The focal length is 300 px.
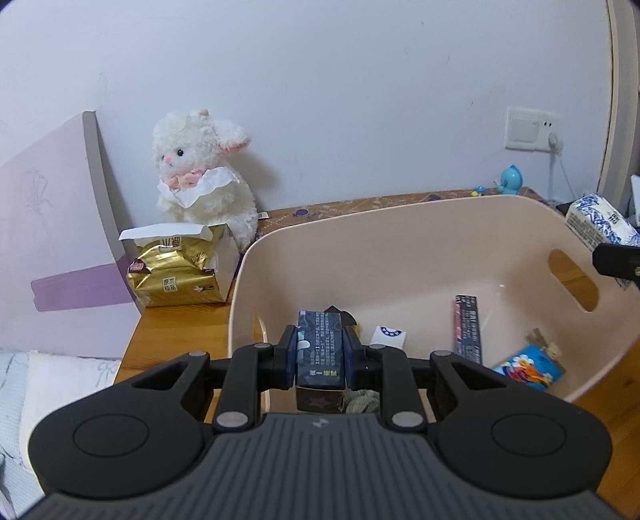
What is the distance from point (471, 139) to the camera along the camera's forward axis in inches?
19.46

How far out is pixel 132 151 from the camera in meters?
0.456

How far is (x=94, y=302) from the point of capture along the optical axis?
1.661 feet

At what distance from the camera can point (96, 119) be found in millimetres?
403

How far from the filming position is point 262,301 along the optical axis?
24.2cm

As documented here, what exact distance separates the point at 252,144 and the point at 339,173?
0.164 meters

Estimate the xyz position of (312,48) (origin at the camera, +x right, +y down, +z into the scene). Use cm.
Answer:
(-1.4, -33.8, 39.2)

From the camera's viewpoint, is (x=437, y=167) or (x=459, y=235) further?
(x=437, y=167)

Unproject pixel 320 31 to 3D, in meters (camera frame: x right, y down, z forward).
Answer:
(-0.001, -0.364, 0.374)

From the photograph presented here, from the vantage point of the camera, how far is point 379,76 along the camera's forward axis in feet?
1.396

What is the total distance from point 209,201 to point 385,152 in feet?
1.037

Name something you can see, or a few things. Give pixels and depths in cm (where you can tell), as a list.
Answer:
- blue packet [528, 368]: 20.4 cm
- dark printed box [319, 352]: 12.1 cm
- small white packet [388, 336]
- wooden worktop [176, 332]: 33.0 cm
- long dark box [467, 328]: 25.4 cm

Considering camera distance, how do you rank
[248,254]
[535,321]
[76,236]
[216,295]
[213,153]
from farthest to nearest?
[76,236], [213,153], [216,295], [535,321], [248,254]

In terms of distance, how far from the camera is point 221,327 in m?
0.332

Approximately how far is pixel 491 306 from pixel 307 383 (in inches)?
10.84

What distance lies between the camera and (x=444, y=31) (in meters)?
0.372

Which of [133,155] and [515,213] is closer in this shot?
[515,213]

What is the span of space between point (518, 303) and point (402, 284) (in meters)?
0.146
